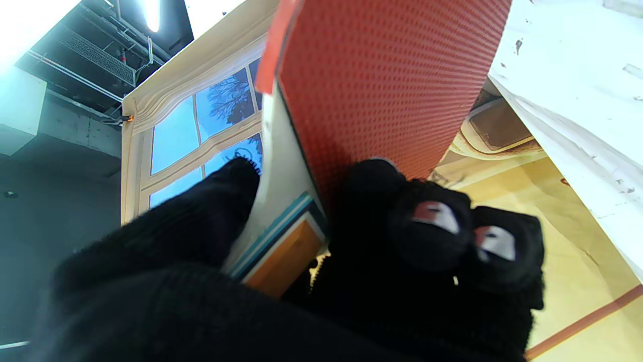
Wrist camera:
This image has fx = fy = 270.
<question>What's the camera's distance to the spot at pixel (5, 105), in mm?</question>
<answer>I'd estimate 1679 millimeters.</answer>
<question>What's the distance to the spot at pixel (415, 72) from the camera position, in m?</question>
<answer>Roughly 0.108 meters from the viewpoint.</answer>
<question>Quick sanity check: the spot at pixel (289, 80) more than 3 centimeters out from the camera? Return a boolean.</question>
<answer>true</answer>
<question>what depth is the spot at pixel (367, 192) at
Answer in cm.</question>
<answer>Around 8.5 centimeters.</answer>
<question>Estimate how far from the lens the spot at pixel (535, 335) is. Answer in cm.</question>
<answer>Maybe 39.6 centimeters.</answer>
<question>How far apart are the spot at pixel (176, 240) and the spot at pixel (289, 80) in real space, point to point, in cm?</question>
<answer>It comes to 4.6 centimeters.</answer>
